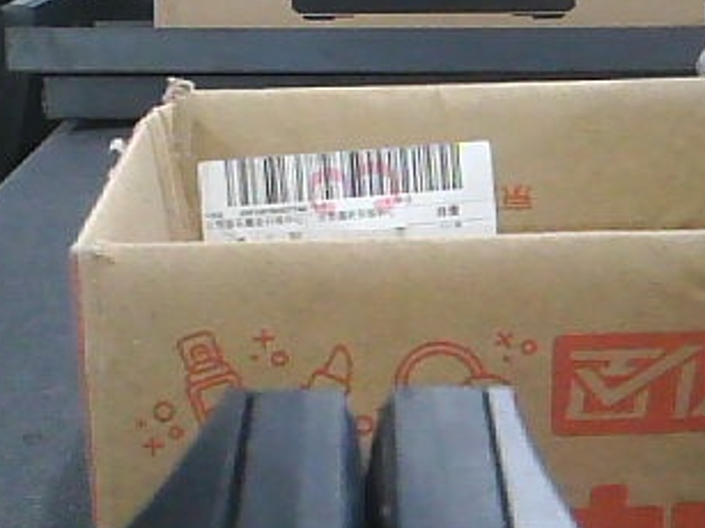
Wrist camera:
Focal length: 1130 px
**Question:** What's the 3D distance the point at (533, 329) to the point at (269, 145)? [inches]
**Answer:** 6.2 inches

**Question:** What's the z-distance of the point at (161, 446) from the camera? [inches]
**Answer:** 10.4 inches

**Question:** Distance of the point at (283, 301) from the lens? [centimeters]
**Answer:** 24.9 centimeters

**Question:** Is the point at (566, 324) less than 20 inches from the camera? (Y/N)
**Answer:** Y

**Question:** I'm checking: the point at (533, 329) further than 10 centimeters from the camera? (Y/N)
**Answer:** Y

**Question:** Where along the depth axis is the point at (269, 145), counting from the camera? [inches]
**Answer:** 15.0 inches

